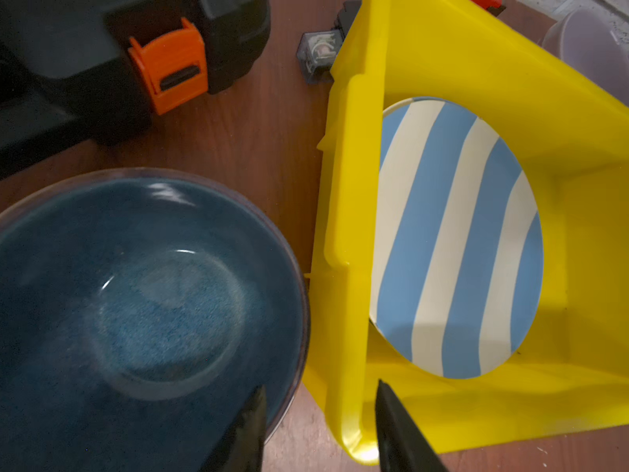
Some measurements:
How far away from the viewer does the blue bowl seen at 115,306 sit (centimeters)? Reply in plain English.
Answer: Measured from the camera, the blue bowl seen at 115,306 is 16.1 centimeters away.
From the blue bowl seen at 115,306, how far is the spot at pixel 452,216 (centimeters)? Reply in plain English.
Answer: The distance from the blue bowl seen at 115,306 to the spot at pixel 452,216 is 24.1 centimeters.
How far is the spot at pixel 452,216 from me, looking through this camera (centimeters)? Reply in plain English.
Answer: Looking through the camera, the spot at pixel 452,216 is about 21.1 centimeters away.
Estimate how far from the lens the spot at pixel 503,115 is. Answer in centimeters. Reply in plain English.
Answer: Seen from the camera, the spot at pixel 503,115 lies at a depth of 24.0 centimeters.
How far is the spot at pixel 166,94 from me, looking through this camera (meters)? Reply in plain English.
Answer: The z-distance from the camera to the spot at pixel 166,94 is 0.159 meters.
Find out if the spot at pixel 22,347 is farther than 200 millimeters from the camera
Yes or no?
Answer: No
